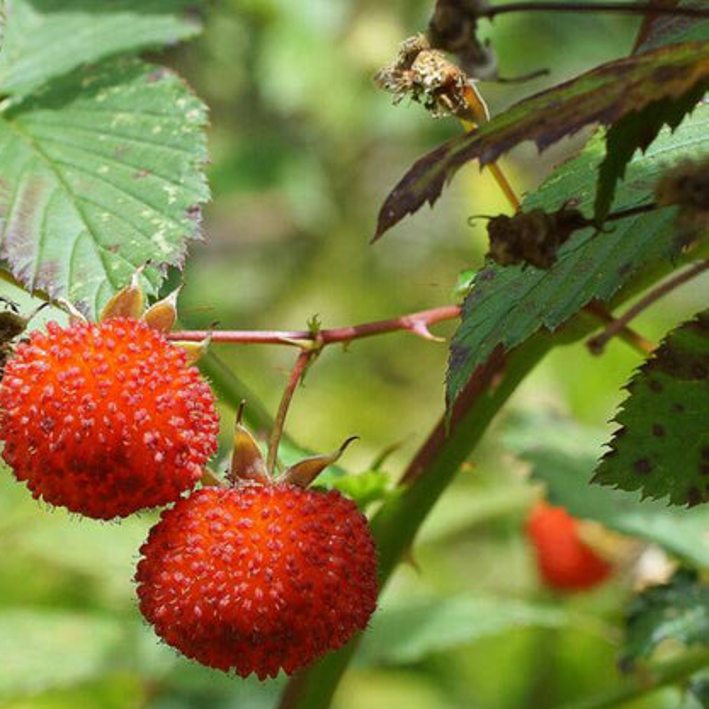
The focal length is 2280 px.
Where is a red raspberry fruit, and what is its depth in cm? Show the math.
Position in the image: (259, 577)
Edge pixels: (138, 585), (374, 567)
Size in pixels = sqrt((374 - 138)^2 + (585 - 567)^2) = 237 px
Physical size ≈ 2.0 cm
Distance from the camera = focal length * physical size / size in pixels = 2280 * 2.0 / 237 = 19.2 cm
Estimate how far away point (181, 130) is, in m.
0.217
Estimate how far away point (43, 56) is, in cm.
23.5
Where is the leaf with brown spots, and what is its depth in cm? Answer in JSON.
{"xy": [85, 175], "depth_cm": 21.5}
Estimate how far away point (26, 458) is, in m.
0.188
